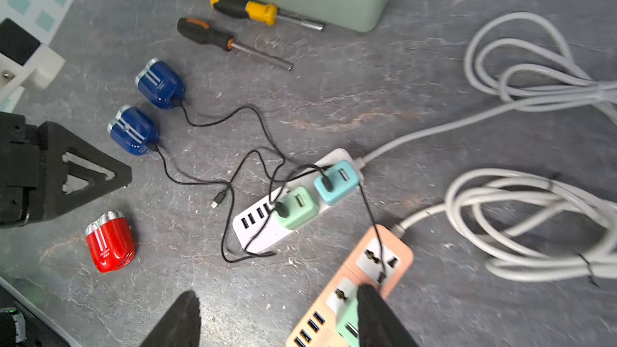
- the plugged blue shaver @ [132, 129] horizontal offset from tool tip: Left by 20.9 cm.
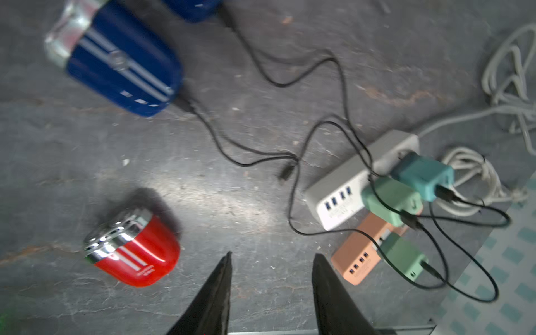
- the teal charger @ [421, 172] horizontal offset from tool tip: Right by 17.3 cm.
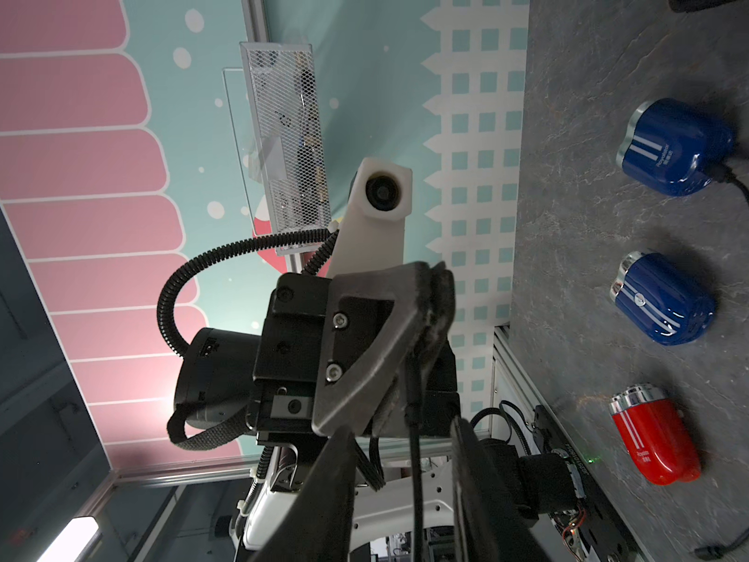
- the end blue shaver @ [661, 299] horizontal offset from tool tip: Right by 20.0 cm.
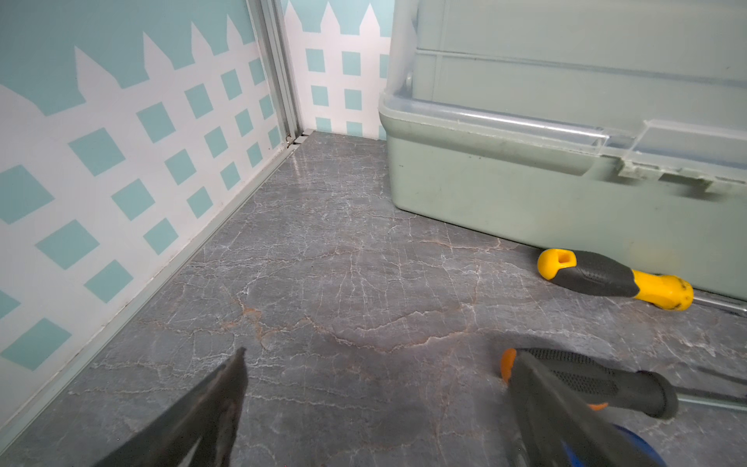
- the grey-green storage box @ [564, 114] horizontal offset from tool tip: Right by 11.8 cm.
